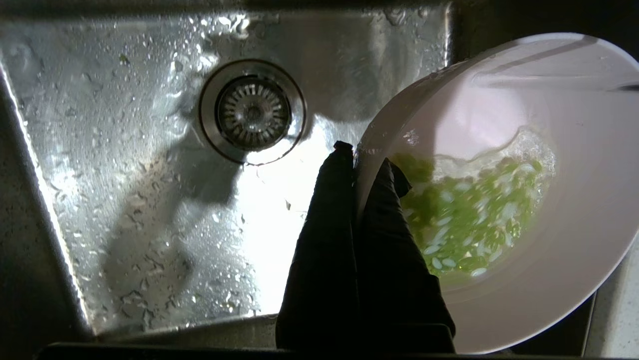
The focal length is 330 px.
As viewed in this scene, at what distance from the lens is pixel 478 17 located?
30.5 cm

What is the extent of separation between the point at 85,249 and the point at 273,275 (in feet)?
0.739

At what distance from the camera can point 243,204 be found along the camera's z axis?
1.292ft

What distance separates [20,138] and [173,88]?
6.34 inches

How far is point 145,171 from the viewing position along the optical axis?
0.363 metres

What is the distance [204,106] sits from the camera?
0.353 m

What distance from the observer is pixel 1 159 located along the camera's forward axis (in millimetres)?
318

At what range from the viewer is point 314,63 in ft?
1.171

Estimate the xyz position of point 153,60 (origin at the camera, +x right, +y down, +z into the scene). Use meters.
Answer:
(-0.172, -0.129, 0.330)

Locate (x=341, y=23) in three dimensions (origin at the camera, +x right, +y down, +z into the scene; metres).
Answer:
(0.022, -0.175, 0.348)

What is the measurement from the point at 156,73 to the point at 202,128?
0.230 ft

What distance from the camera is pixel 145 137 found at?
353 millimetres

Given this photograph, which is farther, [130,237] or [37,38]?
[130,237]

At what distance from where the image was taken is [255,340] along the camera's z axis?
16.77 inches

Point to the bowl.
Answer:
(499,115)

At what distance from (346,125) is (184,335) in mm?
344
